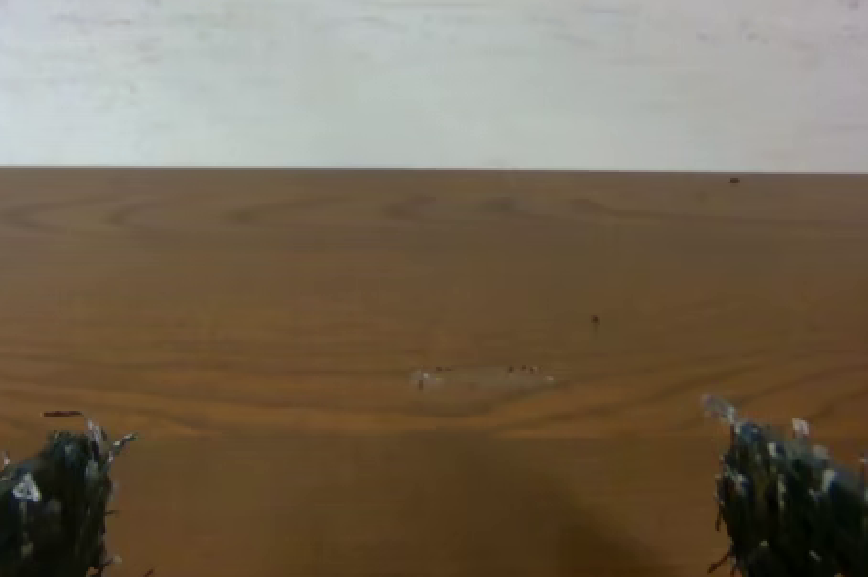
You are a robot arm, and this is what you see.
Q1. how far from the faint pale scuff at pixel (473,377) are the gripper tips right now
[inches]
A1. 10.8

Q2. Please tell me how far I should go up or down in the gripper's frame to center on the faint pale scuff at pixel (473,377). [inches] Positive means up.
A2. -5.5

